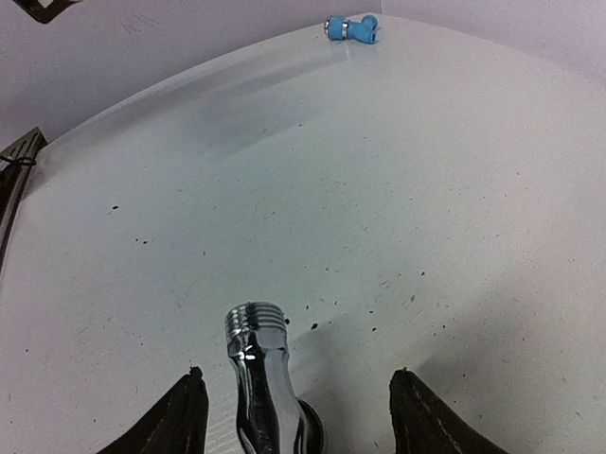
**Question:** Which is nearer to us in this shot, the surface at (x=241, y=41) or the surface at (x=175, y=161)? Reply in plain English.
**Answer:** The nearer one is the surface at (x=175, y=161).

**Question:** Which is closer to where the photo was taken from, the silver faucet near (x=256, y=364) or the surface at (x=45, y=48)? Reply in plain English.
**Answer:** The silver faucet near (x=256, y=364) is nearer.

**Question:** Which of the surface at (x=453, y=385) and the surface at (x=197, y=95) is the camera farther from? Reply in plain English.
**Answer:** The surface at (x=197, y=95) is deeper.

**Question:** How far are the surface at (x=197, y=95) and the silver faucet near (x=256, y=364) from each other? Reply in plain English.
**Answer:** roughly 38.9 centimetres

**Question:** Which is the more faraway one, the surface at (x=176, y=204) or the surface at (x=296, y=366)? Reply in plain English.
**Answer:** The surface at (x=176, y=204), I'd say.

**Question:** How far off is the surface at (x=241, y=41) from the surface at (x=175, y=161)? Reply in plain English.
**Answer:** It's about 37.5 centimetres.

